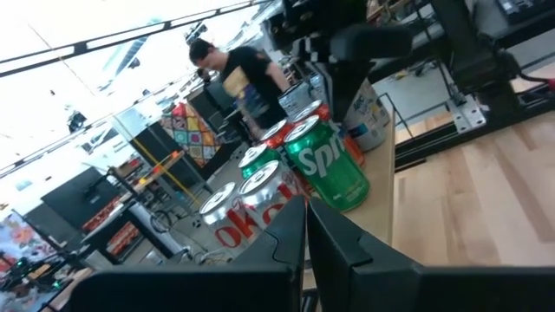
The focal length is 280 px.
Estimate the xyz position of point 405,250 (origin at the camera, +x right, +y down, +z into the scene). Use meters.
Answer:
(0.200, 0.146, 0.446)

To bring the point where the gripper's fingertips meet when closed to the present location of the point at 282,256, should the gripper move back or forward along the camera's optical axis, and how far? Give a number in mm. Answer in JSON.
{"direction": "back", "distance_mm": 48}

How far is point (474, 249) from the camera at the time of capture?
1.233ft

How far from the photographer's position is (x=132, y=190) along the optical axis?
3044 millimetres

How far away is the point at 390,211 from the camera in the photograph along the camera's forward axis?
0.32m

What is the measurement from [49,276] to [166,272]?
10.678 feet

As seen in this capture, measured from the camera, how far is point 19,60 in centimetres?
226.8

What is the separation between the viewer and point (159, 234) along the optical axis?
3.20m

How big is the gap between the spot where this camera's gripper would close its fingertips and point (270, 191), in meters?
0.17

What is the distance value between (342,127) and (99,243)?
3121 mm

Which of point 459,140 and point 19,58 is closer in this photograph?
point 459,140

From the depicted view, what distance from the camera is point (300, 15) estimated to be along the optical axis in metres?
0.27

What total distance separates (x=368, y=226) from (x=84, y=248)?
10.403 ft

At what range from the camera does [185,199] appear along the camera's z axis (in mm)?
4221

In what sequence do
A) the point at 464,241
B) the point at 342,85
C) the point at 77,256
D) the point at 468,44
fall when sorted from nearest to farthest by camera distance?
1. the point at 342,85
2. the point at 464,241
3. the point at 468,44
4. the point at 77,256

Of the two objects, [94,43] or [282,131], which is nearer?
[282,131]

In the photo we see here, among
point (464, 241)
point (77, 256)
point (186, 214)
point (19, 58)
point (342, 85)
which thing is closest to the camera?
point (342, 85)

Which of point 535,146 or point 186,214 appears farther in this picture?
point 186,214

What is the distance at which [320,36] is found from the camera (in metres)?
0.29

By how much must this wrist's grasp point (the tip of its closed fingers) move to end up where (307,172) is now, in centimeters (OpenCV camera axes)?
(2.4, -0.2, 23.9)

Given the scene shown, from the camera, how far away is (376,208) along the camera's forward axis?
336 millimetres

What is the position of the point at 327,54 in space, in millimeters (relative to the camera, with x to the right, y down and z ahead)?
(53, -116, 312)

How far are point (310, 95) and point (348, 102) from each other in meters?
0.15

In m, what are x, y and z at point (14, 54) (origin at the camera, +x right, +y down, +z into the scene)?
(-2.153, -0.846, 2.257)

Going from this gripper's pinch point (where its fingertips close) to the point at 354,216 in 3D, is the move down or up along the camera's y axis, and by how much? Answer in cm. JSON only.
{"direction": "down", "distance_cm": 5.3}

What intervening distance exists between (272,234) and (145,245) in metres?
4.04

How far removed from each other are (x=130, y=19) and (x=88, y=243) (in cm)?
243.5
